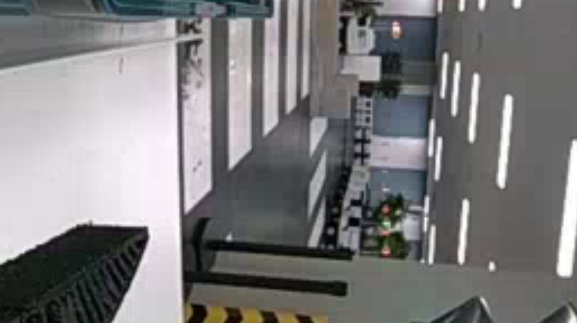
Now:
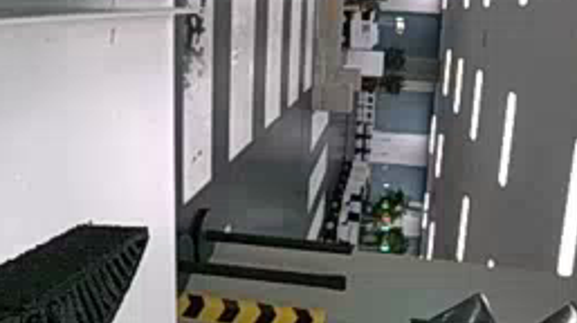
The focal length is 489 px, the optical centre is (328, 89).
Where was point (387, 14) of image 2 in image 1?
[383, 19]
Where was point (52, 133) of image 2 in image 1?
[65, 160]
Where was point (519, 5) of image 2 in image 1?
[513, 8]
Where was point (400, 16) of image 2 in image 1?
[396, 21]
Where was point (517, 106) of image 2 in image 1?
[514, 108]
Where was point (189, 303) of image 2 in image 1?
[192, 313]
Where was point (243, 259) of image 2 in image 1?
[245, 267]
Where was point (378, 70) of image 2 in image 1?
[375, 75]
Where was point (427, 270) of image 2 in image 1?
[427, 274]
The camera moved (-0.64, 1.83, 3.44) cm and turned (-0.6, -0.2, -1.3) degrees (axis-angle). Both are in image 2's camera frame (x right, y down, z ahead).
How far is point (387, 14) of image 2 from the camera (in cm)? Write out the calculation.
Same point in image 1: (383, 19)
Lens distortion: small
Without the rotation = (383, 19) rotated by (0.6, 0.2, 1.3) degrees = (386, 15)
Shift in x = 386 − 387 = -1 px, too small to triangulate
Estimated depth ≈ 1183.0 cm
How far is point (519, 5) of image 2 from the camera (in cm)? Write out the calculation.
Same point in image 1: (513, 8)
Lens distortion: small
Without the rotation = (513, 8) rotated by (0.6, 0.2, 1.3) degrees = (517, 7)
Shift in x = 517 − 519 = -2 px, too small to triangulate
Estimated depth ≈ 627.3 cm
